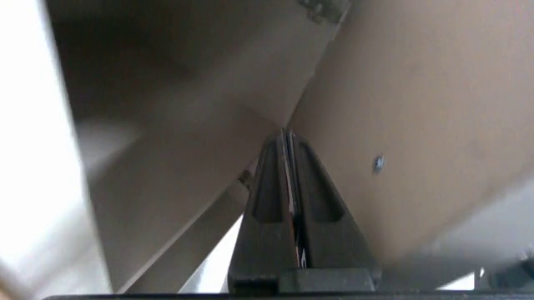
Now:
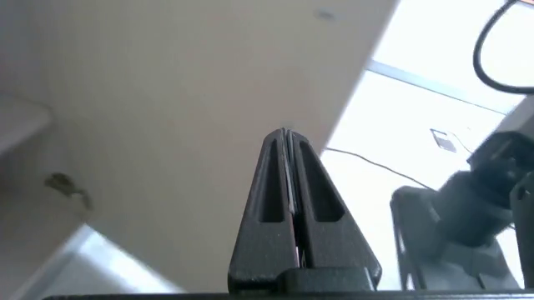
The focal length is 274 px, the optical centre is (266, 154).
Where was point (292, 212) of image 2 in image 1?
on the gripper
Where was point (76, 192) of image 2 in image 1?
[248, 188]
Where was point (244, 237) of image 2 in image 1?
on the gripper
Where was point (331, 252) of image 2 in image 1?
on the gripper
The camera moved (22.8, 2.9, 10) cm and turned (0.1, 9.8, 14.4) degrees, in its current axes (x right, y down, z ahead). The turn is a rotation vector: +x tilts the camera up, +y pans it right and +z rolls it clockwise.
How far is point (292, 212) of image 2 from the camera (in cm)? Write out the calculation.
Same point in image 1: it moves with the camera, so can't triangulate
Depth ≈ 8.2 cm
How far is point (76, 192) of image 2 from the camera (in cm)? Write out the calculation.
Same point in image 1: (248, 188)
Lens distortion: small
With the camera's turn undone = (248, 188) rotated by (-0.1, -9.8, -14.4) degrees = (210, 199)
Disparity in x = 210 - 76 = 134 px
Pixels from centre = 210 - 266 = -56 px
Depth = (focal length * move right - pixels from centre * move ahead) / disparity = (274 * 22.8 - (-56) * 10) / 134 = (6247.2 - (-560)) / 134 = 6807.2 / 134 = 50.8 cm
